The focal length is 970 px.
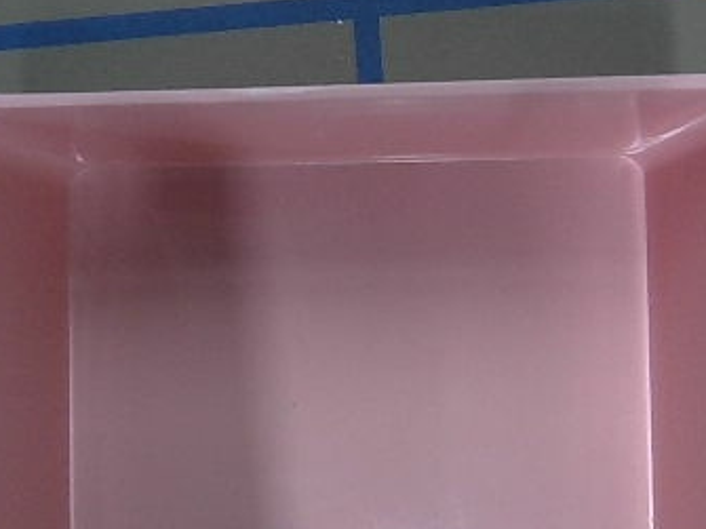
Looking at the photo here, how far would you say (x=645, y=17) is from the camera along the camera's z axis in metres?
0.378

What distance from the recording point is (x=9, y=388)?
0.329 m

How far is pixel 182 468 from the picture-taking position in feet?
1.243

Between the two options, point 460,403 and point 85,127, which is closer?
point 85,127

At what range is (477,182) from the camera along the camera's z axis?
0.375 m

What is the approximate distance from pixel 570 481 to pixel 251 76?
19.8 centimetres

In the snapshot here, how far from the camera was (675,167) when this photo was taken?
13.61 inches

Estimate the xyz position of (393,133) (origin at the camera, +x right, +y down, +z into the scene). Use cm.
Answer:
(1.4, -4.5, 33.1)

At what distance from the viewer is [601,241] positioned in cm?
37.5

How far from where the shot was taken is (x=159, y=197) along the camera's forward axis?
1.240 ft

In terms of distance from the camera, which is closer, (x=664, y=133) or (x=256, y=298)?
(x=664, y=133)

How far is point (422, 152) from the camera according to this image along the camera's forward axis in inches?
14.45

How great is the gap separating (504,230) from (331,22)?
0.106 m

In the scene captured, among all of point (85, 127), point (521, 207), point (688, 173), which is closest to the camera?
point (85, 127)

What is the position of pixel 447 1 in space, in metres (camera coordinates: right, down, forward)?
(0.037, -0.103, 0.380)

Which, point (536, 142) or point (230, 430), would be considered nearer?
point (536, 142)

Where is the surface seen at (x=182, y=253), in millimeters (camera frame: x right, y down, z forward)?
(-67, -4, 378)

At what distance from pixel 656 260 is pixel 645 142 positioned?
4.7 centimetres

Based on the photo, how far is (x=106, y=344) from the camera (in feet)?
1.244

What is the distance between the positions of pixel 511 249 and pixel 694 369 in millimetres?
80

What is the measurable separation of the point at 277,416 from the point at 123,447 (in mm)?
62

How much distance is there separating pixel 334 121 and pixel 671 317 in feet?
0.467

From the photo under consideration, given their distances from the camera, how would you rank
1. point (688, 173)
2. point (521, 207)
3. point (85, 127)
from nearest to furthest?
point (85, 127) < point (688, 173) < point (521, 207)
